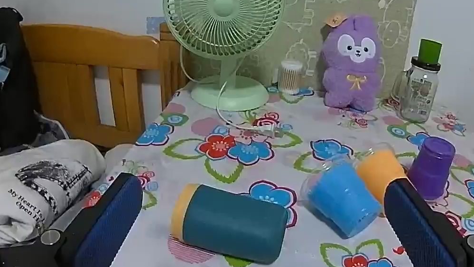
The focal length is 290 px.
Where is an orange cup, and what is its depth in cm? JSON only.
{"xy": [380, 174], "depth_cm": 33.8}
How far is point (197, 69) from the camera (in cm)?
74.6
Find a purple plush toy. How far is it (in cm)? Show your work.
Position in the image: (354, 64)
Edges: (352, 15), (352, 109)
Span in the image = 109 − 15 = 94 px
True span ≈ 22.2 cm
Distance from the camera = focal length × true span ÷ span in the image = 290 × 22.2 ÷ 94 = 68.5 cm
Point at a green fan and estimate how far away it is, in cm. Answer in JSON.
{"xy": [223, 17], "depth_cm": 48.5}
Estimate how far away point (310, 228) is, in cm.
31.4
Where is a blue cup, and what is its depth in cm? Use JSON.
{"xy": [342, 201], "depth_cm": 29.7}
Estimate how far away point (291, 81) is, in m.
0.70
